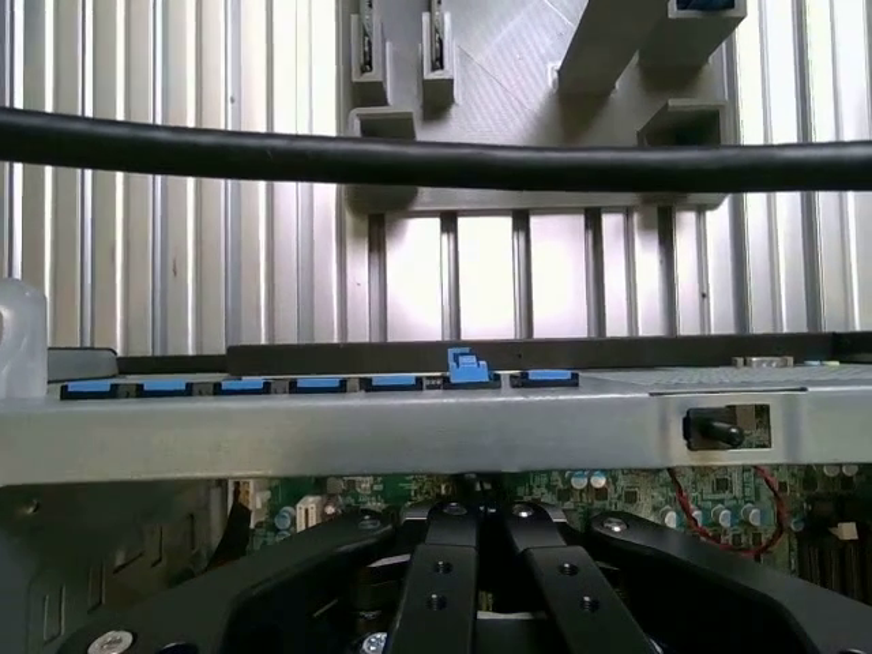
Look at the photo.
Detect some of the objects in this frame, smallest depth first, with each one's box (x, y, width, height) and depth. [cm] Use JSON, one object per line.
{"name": "black toggle switch", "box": [684, 409, 61, 41], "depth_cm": 11.6}
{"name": "blue plastic clip", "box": [221, 379, 45, 15], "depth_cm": 13.8}
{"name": "blue plastic clip", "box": [297, 377, 45, 13], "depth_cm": 14.0}
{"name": "blue plastic clip", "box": [142, 379, 45, 15], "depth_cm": 14.0}
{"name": "blue plastic clip", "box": [65, 380, 47, 14], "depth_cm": 14.1}
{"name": "blue plastic clip", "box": [527, 369, 45, 13], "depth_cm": 14.4}
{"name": "blue plastic clip", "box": [448, 347, 42, 37], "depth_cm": 15.1}
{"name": "green circuit board", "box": [251, 466, 621, 106], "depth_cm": 26.5}

